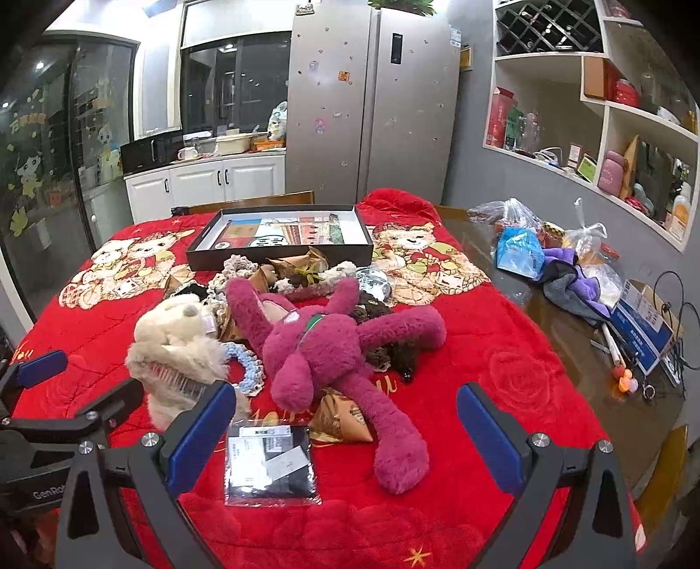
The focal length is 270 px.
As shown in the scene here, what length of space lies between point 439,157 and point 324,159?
2.065 ft

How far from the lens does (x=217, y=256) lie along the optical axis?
391 millimetres

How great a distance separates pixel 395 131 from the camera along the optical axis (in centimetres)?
116.8

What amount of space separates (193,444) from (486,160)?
1403 mm

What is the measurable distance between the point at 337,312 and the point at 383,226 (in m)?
0.37

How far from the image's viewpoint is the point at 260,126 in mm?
1693

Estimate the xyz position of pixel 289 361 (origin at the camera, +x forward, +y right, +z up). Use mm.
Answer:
(211, -44, -48)

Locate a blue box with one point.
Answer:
(643, 328)

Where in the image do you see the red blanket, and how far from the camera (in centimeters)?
[503, 363], 27.6 centimeters

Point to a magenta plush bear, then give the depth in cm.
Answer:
(324, 346), 22.2 cm

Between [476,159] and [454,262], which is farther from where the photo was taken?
[476,159]

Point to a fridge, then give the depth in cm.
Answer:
(372, 110), 109.3 cm

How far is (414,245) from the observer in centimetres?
51.0

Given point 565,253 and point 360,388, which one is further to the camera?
point 565,253

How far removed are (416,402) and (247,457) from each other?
161mm

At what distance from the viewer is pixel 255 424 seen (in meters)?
0.21

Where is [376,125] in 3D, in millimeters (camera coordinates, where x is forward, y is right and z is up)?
(1145, 163, 898)

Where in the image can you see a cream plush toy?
[175,346]

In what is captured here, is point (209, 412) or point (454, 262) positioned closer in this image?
point (209, 412)

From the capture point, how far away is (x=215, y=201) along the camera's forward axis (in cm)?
166.2

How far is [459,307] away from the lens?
0.36 meters

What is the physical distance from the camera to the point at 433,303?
0.37 meters

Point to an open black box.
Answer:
(280, 239)
